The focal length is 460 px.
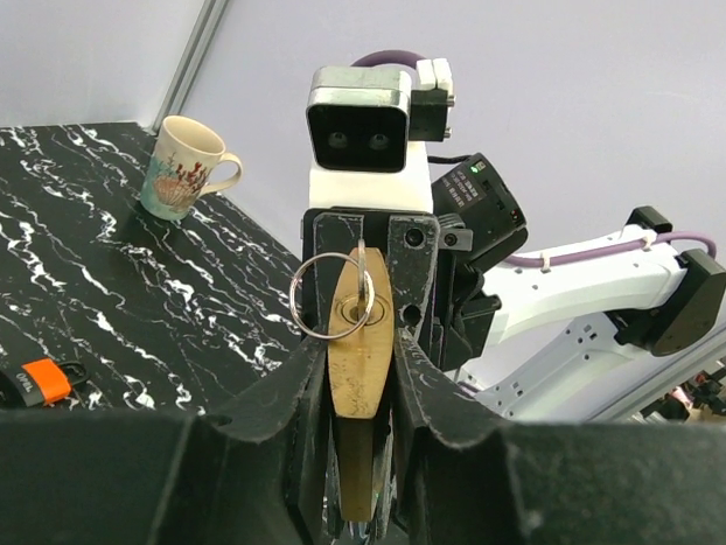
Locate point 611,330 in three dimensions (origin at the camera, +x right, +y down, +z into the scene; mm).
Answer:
(247, 58, 447)

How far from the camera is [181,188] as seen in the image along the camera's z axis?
2.243 feet

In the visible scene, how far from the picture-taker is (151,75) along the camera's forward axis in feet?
2.702

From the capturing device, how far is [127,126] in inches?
33.28

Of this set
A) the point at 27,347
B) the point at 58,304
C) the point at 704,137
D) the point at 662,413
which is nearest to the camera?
the point at 27,347

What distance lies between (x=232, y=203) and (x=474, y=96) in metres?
0.471

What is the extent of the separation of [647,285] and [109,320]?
1.821 ft

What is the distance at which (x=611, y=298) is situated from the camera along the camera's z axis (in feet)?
1.236

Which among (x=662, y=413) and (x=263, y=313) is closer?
(x=263, y=313)

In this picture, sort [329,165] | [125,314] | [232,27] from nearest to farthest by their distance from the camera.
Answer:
[329,165], [125,314], [232,27]

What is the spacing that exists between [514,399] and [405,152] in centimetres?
41.0

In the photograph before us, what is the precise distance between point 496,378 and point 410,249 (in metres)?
0.781

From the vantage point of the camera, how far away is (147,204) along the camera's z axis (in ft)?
2.307

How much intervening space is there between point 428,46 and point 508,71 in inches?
5.25

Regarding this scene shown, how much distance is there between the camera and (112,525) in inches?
1.25

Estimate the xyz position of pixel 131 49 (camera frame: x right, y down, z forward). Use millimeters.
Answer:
(-381, -366, 748)

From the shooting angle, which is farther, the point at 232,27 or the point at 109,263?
the point at 232,27

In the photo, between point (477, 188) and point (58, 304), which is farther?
point (58, 304)

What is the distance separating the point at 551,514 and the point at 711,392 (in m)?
1.509

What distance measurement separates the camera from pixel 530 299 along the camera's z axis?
0.350 meters

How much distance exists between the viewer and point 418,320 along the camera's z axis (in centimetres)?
18.8

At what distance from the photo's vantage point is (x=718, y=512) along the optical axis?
0.097ft

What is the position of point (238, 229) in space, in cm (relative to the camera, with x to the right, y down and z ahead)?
(-22.2, -7.7, 81.5)
